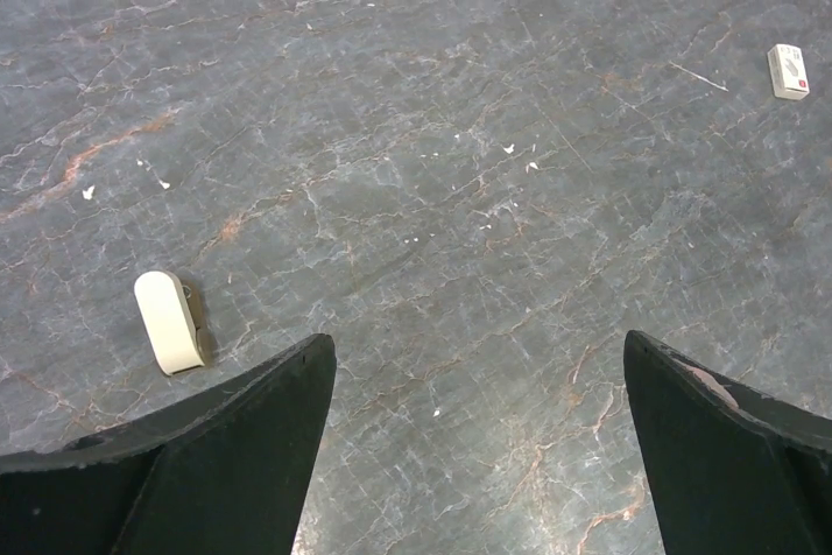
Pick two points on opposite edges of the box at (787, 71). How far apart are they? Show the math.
Physical size ≈ 6.0 cm
Edge pixels: (783, 44), (793, 99)
Apparent size = sqrt((793 - 783)^2 + (99 - 44)^2) = 56 px
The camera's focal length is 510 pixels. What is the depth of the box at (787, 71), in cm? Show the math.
Distance = focal length * physical size / apparent size = 510 * 6.0 / 56 = 54.6 cm
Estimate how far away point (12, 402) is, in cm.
30.6
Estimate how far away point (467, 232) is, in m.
0.41
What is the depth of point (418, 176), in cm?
40.8
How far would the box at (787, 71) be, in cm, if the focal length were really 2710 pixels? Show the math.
Distance = focal length * physical size / apparent size = 2710 * 6.0 / 56 = 290.4 cm
